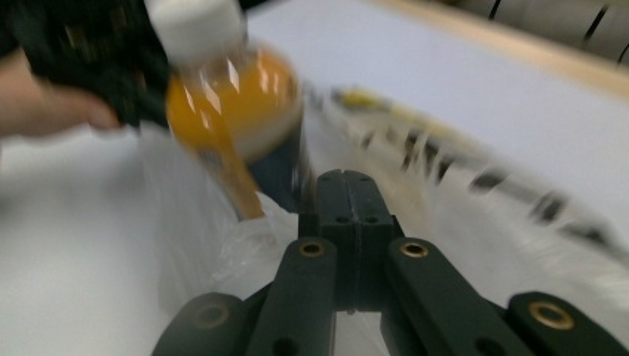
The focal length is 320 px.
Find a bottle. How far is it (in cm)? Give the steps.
Location: (235, 109)
Endpoints: (166, 116), (299, 93)
Span in pixels = √((299 − 166)² + (116 − 93)²) = 135 px
True span ≈ 5.4 cm
Depth = focal length × true span ÷ span in pixels = 320 × 5.4 ÷ 135 = 12.8 cm
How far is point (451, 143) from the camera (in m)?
0.258
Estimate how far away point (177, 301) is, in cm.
21.5
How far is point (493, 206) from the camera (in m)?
0.216
